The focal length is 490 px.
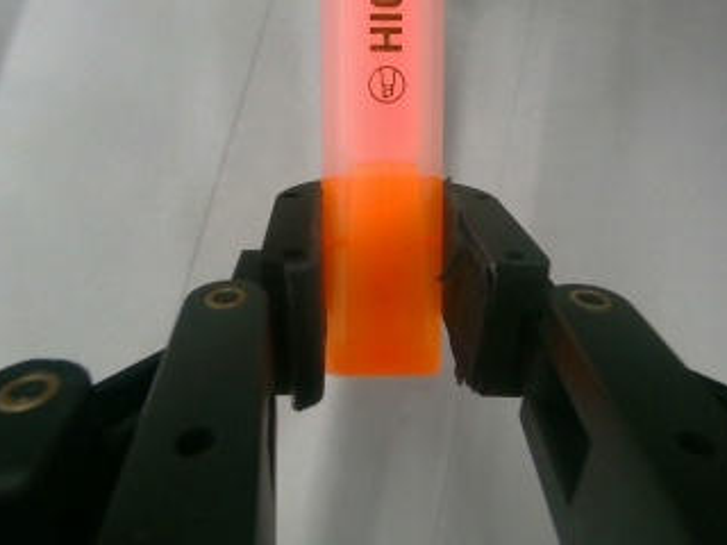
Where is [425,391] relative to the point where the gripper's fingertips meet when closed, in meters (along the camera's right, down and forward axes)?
(0.018, 0.041, 0.044)

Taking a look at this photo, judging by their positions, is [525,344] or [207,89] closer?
[525,344]

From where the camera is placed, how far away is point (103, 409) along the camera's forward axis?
0.217 feet

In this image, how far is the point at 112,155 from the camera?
16.1 cm

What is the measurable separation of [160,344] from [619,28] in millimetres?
191

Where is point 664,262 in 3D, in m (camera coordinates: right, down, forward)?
(0.098, -0.003, 0.163)

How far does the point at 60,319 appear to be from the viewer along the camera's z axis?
0.15 meters

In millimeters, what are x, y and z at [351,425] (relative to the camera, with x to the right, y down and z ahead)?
(-4, 46, 149)

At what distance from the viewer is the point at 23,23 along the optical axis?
168 mm

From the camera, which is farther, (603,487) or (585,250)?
(585,250)

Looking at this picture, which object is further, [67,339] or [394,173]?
[67,339]

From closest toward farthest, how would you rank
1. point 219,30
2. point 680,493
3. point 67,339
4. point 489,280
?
point 680,493
point 489,280
point 67,339
point 219,30

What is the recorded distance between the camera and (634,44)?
6.95 inches

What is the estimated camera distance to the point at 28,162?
15.9cm

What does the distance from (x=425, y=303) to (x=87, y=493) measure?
5.8 centimetres

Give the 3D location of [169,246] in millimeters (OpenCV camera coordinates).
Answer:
(-63, -8, 157)

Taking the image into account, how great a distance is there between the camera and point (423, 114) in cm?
8.6

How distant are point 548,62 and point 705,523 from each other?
6.45 inches

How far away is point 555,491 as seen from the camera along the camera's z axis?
0.241 feet

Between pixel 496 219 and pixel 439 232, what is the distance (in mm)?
10

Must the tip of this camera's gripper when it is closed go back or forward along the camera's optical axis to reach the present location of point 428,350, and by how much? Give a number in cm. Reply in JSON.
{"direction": "back", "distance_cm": 1.8}

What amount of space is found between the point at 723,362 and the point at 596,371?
12.7cm

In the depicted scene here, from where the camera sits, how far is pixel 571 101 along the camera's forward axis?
0.17 metres

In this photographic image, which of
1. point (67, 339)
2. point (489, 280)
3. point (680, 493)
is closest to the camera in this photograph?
point (680, 493)

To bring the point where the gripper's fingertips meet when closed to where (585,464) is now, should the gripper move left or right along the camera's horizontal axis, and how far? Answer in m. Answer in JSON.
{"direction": "right", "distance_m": 0.028}

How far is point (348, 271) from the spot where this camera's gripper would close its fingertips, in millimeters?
22

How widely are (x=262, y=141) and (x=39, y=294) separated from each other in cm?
8.6
